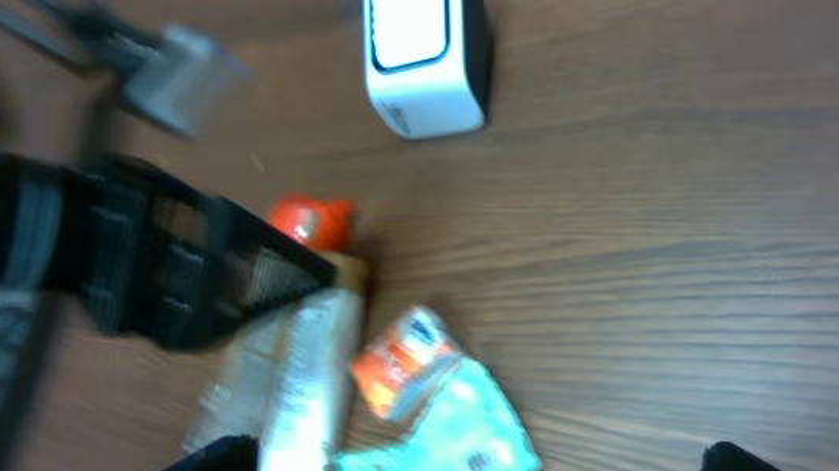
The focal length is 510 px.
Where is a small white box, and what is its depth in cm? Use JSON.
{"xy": [429, 44], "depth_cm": 38.6}
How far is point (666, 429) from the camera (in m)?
0.304
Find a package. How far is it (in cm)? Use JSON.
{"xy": [464, 451], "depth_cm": 31.9}
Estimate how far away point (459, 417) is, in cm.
32.9
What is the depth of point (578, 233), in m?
0.365
